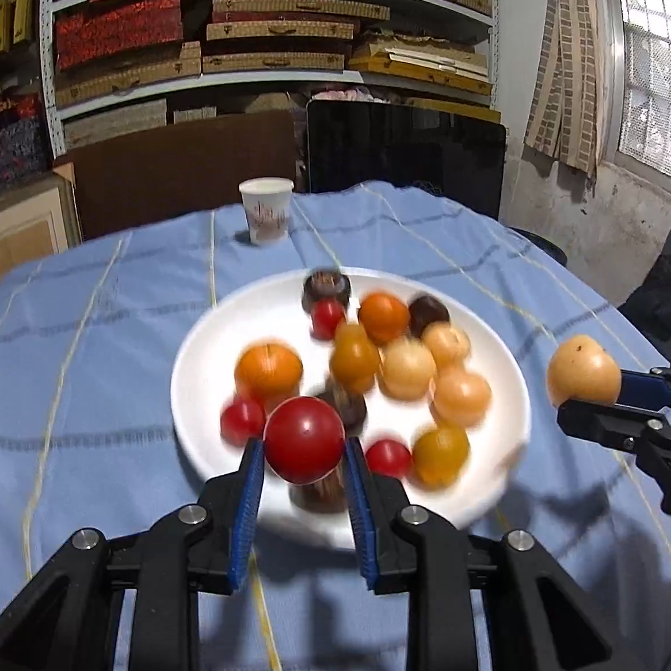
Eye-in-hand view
[request] If the red tomato located at [305, 433] and the dark round fruit located at [426, 311] were lined up directly in front of the lens without changing how far each is from it, which would stay fully visible, the dark round fruit located at [426, 311] or the red tomato located at [305, 433]?
(a) the red tomato
(b) the dark round fruit
[reply] a
[request] Suppose you list the objects from nearest to farthest relative to the camera. Is the red tomato located at [305, 433] listed earlier than the dark round fruit located at [426, 311]?
(a) no
(b) yes
[reply] b
[request] Which of the red tomato located at [305, 433] or the dark round fruit located at [426, 311] leaves more empty space between itself and the bottom of the image?
(a) the dark round fruit
(b) the red tomato
[reply] a
[request] Looking from the camera, should the label 'the dark round fruit located at [426, 311] is on the right of the white paper cup located at [266, 196]' be rejected?
(a) yes
(b) no
[reply] b
[request] If the red tomato located at [305, 433] were pushed toward the left edge of the photo, would it get horizontally farther from the dark round fruit located at [426, 311]?
(a) no
(b) yes
[reply] b
